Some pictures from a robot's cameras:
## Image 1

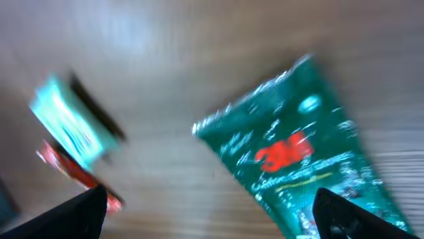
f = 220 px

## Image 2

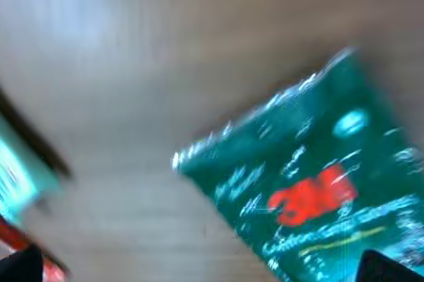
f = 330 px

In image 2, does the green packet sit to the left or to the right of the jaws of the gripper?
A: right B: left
A
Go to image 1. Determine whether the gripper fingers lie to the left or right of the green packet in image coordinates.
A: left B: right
A
